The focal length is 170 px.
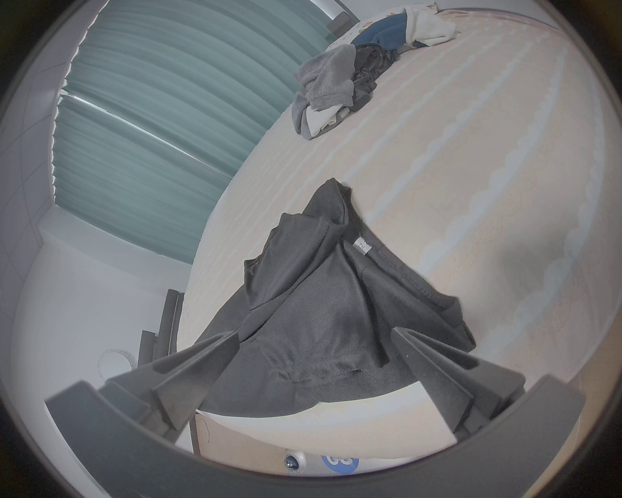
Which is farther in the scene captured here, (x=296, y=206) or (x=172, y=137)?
(x=172, y=137)

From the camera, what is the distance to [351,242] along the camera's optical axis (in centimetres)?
17.3

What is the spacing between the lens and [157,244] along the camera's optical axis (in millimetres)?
1822

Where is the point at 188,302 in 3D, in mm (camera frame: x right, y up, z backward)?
(-686, -299, -785)

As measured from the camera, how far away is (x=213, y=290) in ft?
1.569

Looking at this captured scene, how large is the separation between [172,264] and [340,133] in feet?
9.269

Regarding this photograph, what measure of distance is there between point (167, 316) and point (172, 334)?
244 mm

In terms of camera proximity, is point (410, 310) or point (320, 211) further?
point (320, 211)

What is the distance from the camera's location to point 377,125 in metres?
0.211

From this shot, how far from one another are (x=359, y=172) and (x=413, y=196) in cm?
8.9

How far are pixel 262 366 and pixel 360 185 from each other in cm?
26.6

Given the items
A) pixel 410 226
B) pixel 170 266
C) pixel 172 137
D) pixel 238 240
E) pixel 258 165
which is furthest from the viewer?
pixel 170 266

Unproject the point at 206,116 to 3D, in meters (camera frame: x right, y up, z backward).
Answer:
(-0.892, 1.137, -1.051)

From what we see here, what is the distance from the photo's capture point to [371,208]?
0.173 meters

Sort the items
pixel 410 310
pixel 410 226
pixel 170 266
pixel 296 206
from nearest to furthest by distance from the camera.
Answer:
pixel 410 310 → pixel 410 226 → pixel 296 206 → pixel 170 266

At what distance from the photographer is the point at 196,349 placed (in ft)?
0.202

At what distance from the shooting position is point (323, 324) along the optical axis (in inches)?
6.04

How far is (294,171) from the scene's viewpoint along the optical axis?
348 millimetres

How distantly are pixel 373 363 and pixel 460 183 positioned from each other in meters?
0.166

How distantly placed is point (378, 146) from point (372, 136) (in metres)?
0.030

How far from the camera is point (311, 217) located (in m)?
0.221

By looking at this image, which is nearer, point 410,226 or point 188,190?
point 410,226

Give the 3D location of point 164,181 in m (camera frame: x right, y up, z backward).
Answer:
(-1.534, 0.713, -1.331)
